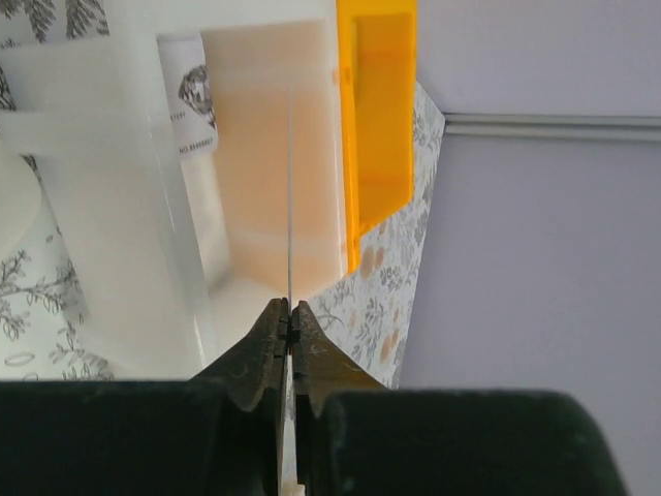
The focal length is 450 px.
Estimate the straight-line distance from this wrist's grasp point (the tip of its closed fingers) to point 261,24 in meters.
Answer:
0.098

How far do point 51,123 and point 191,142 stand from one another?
8.8cm

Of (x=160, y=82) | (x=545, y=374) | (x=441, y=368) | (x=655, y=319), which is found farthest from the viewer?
(x=441, y=368)

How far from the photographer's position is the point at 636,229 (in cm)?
63.7

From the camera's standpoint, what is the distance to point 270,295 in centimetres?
26.6

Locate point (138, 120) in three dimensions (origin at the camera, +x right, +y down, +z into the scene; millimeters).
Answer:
(-51, -34, 114)

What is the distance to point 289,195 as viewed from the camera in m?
0.238

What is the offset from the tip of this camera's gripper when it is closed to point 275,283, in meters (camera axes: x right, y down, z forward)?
(-0.019, 0.001, 0.120)

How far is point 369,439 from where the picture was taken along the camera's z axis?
0.032 m

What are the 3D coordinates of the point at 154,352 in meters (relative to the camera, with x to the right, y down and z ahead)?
(-0.067, 0.040, 0.164)

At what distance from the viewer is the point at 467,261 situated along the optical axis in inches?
28.71

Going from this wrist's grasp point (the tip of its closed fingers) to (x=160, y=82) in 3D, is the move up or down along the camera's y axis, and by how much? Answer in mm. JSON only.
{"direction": "up", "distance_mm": 65}

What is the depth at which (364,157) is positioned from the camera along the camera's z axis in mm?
340

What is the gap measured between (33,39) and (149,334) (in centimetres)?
11.7

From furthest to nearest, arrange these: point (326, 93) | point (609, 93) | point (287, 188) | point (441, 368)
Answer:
1. point (441, 368)
2. point (609, 93)
3. point (287, 188)
4. point (326, 93)

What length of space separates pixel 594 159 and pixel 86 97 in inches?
27.67

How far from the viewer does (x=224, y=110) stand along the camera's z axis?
9.03 inches

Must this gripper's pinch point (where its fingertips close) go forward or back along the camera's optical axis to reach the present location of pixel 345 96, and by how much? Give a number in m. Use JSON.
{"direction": "forward", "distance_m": 0.065}

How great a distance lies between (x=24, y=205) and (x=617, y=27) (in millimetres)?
472

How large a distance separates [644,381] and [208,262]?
642mm

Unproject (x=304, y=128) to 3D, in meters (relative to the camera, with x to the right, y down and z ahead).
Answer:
(-0.013, -0.058, 0.217)

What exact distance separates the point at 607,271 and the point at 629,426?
0.213m

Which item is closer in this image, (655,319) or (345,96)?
(345,96)

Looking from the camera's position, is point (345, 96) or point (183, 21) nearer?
point (183, 21)

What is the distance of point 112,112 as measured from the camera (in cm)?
11.8

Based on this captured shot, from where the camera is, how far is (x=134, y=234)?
143 mm

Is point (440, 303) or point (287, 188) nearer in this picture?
point (287, 188)
